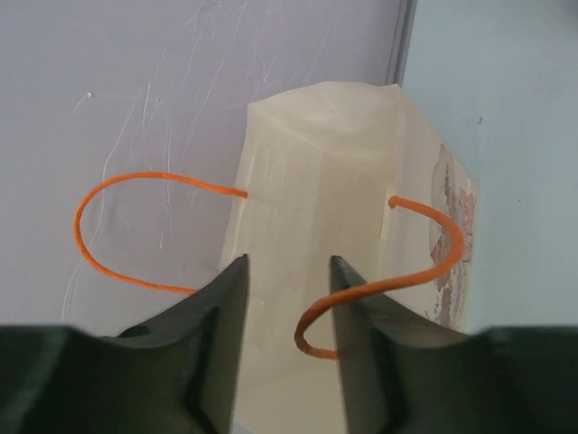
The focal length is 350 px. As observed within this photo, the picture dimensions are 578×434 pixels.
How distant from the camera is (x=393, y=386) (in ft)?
0.22

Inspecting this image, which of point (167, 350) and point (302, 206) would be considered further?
point (302, 206)

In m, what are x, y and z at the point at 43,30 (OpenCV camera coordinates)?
(-0.146, -0.111, 0.205)

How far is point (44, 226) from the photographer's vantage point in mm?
217

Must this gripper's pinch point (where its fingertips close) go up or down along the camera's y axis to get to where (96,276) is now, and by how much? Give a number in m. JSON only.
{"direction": "down", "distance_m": 0.022}

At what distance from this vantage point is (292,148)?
0.28 m

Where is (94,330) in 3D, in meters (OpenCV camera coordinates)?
(-0.141, 0.079, 0.249)

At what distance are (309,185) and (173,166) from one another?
11.1cm

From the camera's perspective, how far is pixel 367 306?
0.306ft

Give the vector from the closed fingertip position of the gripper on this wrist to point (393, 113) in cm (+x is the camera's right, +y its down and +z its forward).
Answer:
(5.9, -7.8, 5.0)

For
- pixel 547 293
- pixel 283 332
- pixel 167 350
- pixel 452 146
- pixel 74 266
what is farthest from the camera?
pixel 452 146

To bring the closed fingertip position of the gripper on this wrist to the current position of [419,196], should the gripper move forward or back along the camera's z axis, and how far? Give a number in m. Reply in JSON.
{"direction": "forward", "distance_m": 0.061}

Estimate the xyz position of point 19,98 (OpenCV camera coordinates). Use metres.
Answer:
(-0.157, -0.070, 0.201)

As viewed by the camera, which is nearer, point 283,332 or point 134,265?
point 134,265

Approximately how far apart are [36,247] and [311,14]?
13.38 inches

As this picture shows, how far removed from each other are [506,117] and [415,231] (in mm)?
280

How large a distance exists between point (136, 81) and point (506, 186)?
0.38 metres

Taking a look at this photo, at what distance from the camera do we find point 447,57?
1.461 feet

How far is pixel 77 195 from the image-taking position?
9.07 inches

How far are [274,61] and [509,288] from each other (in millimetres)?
337

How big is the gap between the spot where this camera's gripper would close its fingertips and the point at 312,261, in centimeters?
16.4

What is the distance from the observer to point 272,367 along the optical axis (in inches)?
11.21

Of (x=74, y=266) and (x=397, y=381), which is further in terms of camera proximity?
(x=74, y=266)

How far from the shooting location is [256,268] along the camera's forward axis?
10.61 inches

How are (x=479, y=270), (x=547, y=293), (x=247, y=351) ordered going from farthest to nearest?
(x=479, y=270) → (x=547, y=293) → (x=247, y=351)

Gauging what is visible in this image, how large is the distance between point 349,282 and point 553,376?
0.08 meters

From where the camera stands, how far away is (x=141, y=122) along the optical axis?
0.26 meters
